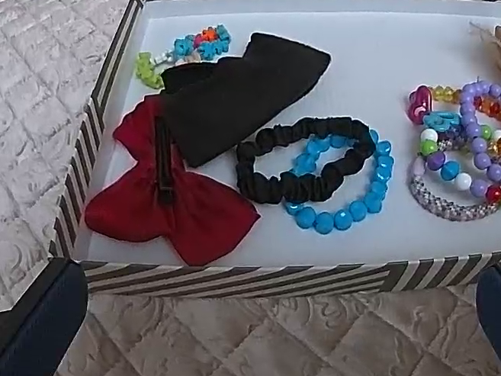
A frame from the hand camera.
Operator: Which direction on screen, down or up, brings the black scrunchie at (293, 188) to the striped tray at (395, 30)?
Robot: up
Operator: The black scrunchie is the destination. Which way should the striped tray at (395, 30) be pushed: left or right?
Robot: left
